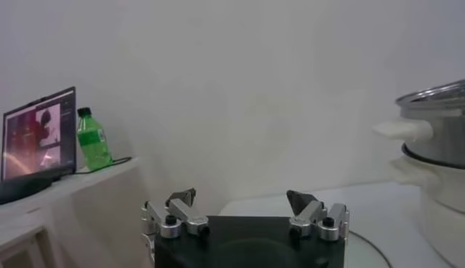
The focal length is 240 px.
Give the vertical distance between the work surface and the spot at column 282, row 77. Its height is 12.4 inches.
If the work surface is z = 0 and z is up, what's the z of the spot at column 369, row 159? Its height is 2.3 inches.
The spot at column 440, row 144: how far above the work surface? It's 6.8 inches up.
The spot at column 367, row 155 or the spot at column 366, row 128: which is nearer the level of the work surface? The spot at column 367, row 155 is lower.
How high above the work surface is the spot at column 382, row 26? It's 14.4 inches up.
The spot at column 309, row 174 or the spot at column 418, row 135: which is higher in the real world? It's the spot at column 418, row 135.
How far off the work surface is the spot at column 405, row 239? Its height is 0.0 inches.
